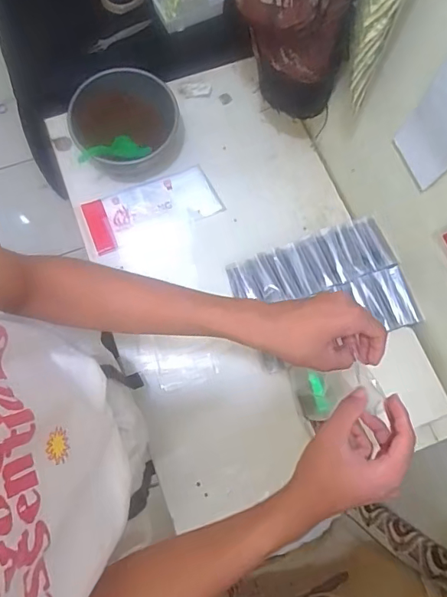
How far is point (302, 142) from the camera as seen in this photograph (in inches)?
35.99

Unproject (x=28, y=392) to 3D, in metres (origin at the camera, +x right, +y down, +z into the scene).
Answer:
(-0.163, 0.076, 0.368)

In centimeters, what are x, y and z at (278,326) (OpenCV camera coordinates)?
(5.2, 2.4, 46.4)

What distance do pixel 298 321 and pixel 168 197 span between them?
475 mm

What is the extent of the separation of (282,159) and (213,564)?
0.72 meters

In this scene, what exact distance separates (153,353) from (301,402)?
0.864 feet

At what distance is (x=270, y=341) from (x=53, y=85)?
70.8 cm

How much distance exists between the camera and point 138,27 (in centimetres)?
91.6

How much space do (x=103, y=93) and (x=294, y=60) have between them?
362 millimetres

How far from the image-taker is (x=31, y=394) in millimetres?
372

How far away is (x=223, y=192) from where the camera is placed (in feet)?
2.85

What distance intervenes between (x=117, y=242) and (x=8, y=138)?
1060 mm

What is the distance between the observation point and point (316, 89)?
72.6cm

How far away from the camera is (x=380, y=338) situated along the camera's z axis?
49.1 centimetres

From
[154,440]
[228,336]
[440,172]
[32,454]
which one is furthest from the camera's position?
[154,440]

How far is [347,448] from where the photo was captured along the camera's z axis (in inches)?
17.96

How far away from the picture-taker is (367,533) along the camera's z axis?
124.1 centimetres

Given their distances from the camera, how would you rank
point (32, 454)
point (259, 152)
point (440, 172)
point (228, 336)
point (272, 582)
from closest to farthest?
point (32, 454)
point (228, 336)
point (440, 172)
point (259, 152)
point (272, 582)

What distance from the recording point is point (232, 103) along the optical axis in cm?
91.8

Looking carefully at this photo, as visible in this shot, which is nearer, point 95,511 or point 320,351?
point 95,511

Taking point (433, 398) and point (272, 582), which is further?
point (272, 582)

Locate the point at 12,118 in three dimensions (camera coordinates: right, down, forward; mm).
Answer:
(-787, -672, 1555)
